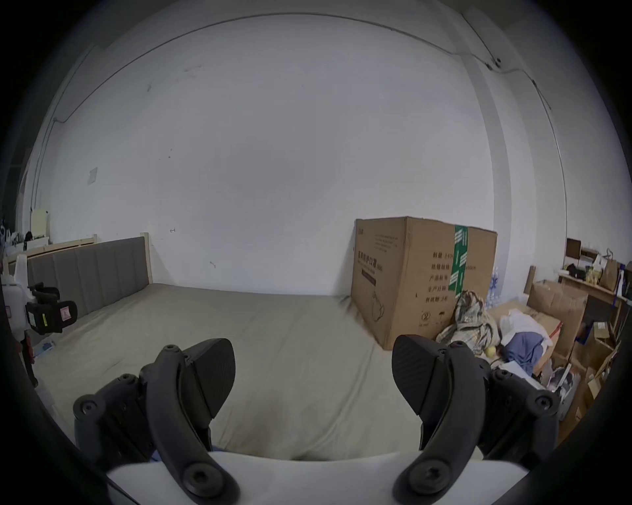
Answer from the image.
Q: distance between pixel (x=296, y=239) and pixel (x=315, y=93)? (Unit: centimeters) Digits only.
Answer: 104.1
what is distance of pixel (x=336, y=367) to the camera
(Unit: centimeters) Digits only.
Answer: 53.7
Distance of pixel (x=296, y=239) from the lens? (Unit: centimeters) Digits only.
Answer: 114.1
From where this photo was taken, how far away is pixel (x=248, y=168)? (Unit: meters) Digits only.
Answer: 1.048
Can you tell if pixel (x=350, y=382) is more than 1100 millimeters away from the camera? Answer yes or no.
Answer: no
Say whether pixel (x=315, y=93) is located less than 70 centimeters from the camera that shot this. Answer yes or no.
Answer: no
